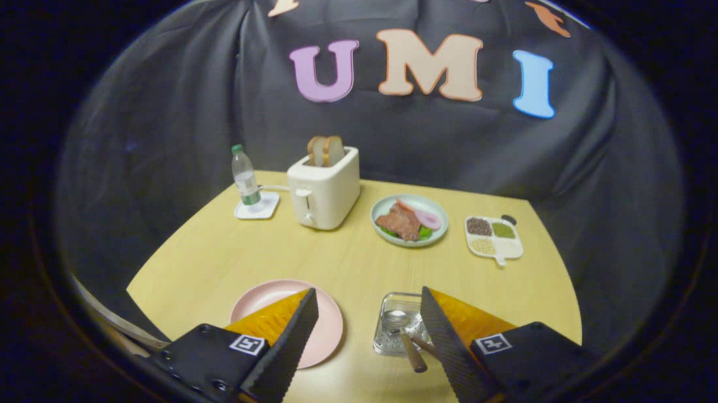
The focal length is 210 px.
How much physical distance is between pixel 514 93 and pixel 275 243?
0.892m

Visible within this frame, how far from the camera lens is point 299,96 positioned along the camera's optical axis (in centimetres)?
72.3

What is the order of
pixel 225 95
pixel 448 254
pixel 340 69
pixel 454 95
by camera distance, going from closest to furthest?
1. pixel 448 254
2. pixel 454 95
3. pixel 340 69
4. pixel 225 95

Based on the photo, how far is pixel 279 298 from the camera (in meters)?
0.352

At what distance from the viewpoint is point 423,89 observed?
1.924 feet

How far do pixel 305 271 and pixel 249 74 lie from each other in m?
0.956

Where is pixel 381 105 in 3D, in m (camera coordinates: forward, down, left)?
(0.666, -0.378, -0.071)

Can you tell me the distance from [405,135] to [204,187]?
101.3 centimetres

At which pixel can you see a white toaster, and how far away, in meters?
(324, 191), 0.469 meters

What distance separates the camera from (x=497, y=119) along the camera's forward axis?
55.6 cm

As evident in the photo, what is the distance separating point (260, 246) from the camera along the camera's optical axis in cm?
48.9

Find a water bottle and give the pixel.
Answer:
[245,180]

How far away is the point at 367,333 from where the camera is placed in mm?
300

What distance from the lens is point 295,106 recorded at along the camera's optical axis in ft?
2.466

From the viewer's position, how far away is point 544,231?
0.481 m

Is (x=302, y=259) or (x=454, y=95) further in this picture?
(x=454, y=95)

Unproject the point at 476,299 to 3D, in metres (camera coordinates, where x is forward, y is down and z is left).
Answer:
(0.338, 0.226, -0.233)

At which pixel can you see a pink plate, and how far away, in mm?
[325, 331], 296 mm

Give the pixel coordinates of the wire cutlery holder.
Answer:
(395, 339)

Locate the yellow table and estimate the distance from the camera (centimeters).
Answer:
(351,266), 44.0 centimeters

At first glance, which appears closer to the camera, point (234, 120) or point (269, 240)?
point (269, 240)

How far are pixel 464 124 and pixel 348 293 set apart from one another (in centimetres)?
66.6
